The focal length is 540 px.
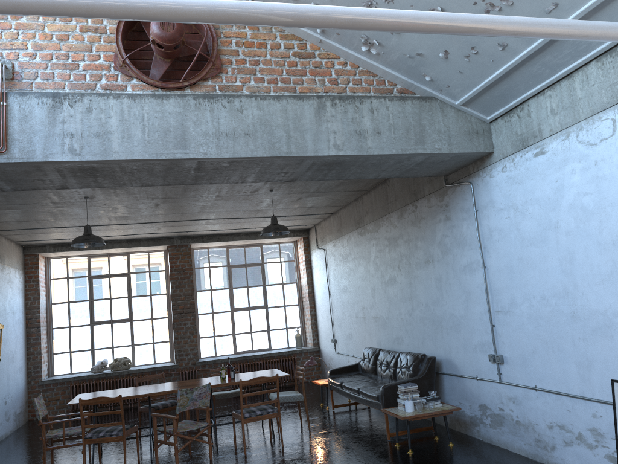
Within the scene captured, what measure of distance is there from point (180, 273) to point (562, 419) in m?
9.73

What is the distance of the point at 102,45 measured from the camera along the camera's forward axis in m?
5.32

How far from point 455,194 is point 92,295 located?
9.85 metres

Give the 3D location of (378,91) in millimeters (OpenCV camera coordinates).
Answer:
(778, -1580, 6025)

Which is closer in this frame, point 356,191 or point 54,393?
point 356,191

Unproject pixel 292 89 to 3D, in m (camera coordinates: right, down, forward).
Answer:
(-0.18, -1.54, 5.76)

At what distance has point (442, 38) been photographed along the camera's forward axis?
5148mm

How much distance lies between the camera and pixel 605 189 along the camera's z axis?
4.67 m

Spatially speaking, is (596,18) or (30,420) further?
(30,420)

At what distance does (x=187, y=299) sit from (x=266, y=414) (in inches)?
247

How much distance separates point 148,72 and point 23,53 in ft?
3.81

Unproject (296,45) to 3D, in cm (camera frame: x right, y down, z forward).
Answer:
(-14, -204, 586)

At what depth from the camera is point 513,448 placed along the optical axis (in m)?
6.14

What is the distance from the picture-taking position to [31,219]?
957 cm

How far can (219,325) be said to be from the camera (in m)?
14.0

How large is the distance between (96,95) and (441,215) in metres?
4.62

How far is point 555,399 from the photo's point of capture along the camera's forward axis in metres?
5.43

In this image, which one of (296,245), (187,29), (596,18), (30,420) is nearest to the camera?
(596,18)

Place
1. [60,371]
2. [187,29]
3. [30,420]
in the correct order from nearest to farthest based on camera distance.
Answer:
[187,29], [30,420], [60,371]

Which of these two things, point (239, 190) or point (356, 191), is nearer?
point (239, 190)

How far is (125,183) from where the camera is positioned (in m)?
5.94

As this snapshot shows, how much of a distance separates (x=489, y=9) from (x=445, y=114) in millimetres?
1592

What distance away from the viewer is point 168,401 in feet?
29.7
